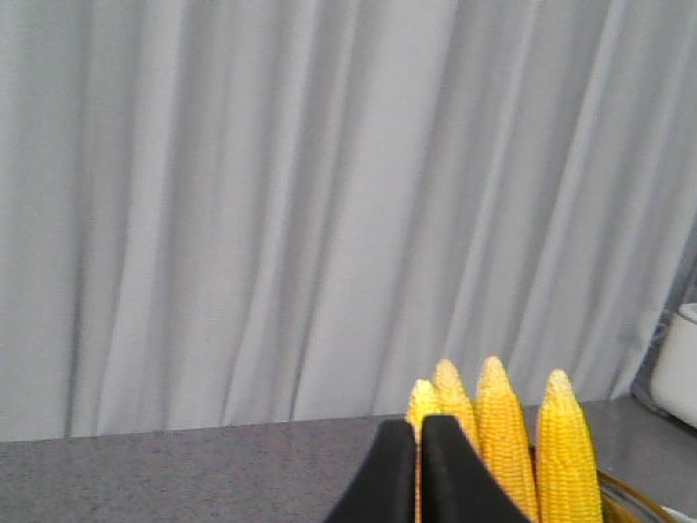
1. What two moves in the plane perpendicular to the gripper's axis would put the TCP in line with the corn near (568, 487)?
right by 12.5 centimetres, down by 25.5 centimetres
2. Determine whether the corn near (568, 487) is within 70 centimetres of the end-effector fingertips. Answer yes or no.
yes
